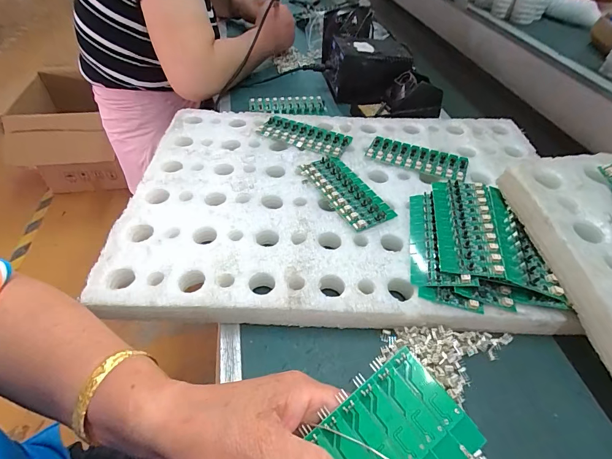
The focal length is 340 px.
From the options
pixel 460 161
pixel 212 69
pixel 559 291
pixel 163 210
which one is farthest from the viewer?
pixel 212 69

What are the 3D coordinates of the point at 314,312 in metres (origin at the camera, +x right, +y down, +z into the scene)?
(0.008, 0.079, 0.328)

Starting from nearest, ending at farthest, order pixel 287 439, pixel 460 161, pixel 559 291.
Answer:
1. pixel 287 439
2. pixel 559 291
3. pixel 460 161

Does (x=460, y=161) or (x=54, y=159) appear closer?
(x=460, y=161)

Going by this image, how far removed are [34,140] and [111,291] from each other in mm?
1356

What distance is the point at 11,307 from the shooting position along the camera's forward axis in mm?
239

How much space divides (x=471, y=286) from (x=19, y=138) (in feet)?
5.391

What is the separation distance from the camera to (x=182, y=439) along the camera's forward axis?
0.173 metres

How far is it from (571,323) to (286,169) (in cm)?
36.3

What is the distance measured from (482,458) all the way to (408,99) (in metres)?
0.532

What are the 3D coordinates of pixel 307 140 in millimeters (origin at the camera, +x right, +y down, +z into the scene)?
(2, -134, 515)

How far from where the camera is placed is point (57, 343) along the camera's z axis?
22.3cm

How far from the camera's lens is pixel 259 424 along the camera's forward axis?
0.176m

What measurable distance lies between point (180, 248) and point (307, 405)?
0.231 meters

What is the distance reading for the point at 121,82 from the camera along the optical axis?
773 millimetres

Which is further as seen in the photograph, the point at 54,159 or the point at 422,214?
the point at 54,159

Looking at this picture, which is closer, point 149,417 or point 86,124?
point 149,417

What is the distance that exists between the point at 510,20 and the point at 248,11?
839 millimetres

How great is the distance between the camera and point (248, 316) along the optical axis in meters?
0.336

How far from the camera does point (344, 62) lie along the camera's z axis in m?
0.648

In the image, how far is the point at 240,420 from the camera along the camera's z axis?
0.582ft

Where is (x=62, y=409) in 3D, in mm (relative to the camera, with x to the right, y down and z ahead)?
(-148, 110, 209)

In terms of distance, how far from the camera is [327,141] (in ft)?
1.686
